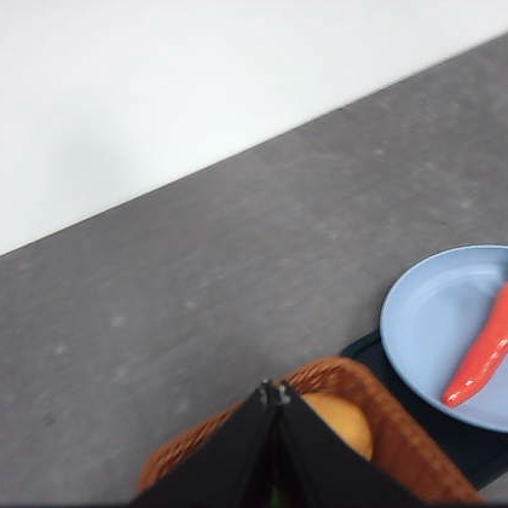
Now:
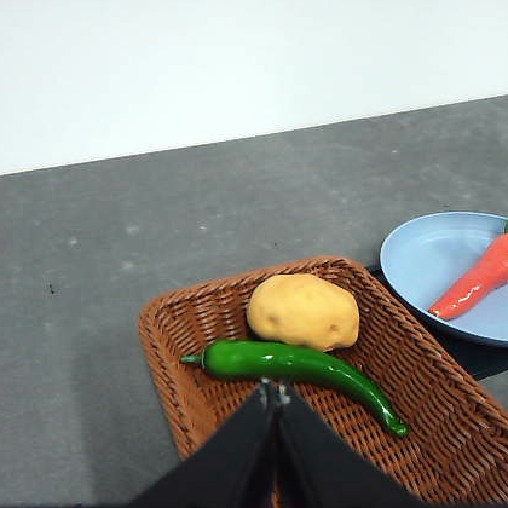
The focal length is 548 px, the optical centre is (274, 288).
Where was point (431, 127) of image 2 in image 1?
[415, 106]
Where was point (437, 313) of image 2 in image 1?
[450, 400]
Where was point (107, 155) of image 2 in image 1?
[75, 219]
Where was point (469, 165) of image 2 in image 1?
[464, 156]
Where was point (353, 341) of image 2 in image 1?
hidden
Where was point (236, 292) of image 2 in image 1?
hidden
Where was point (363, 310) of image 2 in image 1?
[373, 426]
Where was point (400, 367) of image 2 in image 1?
hidden
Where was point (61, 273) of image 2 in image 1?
[55, 396]
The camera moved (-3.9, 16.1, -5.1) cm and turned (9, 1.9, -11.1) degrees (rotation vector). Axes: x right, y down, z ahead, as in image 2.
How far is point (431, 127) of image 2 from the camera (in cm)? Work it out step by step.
Same point in image 1: (415, 106)
Lens distortion: small
Corrected for the turn = (415, 106) rotated by (-9, -1.9, 11.1) degrees = (414, 225)
Shift in y = 225 - 127 = 98 px
Pixels from centre = 225 - 288 = -63 px
Depth = (focal length * move down - pixels from centre * move ahead) / shift = (548 * 16.1 - (-63) * (-5.1)) / 98 = (8822.8 - 321.3) / 98 = 8501.5 / 98 = 86.8 cm
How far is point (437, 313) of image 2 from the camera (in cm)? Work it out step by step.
Same point in image 1: (450, 400)
Lens distortion: small
Corrected for the turn = (450, 400) rotated by (-9, -1.9, 11.1) degrees = (404, 523)
Shift in y = 523 - 313 = 210 px
Pixels from centre = 523 - 288 = 235 px
Depth = (focal length * move down - pixels from centre * move ahead) / shift = (548 * 16.1 - 235 * (-5.1)) / 210 = (8822.8 - (-1198.5)) / 210 = 10021.3 / 210 = 47.7 cm
